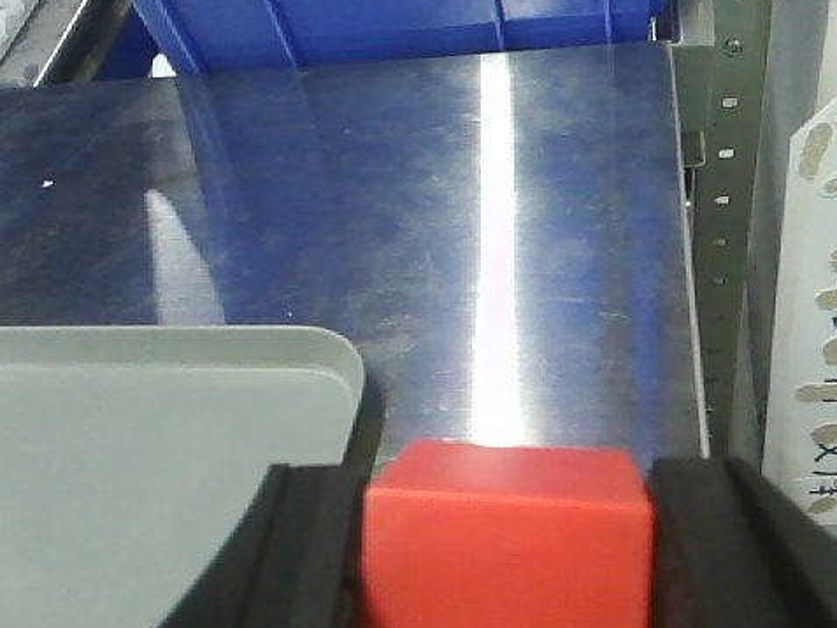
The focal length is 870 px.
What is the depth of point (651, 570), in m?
0.102
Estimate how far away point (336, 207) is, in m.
0.437
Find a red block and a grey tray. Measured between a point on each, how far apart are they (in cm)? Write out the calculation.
Red block: pixel (507, 560), depth: about 9.8 cm
Grey tray: pixel (109, 453), depth: about 34.3 cm
Difference across the image: about 16.0 cm
Depth difference = 34.3 - 9.8 = 24.5 cm
Straight-line distance = sqrt(difference across the image^2 + depth difference^2) = sqrt(16.0^2 + 24.5^2) = 29.3 cm
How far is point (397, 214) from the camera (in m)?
0.425
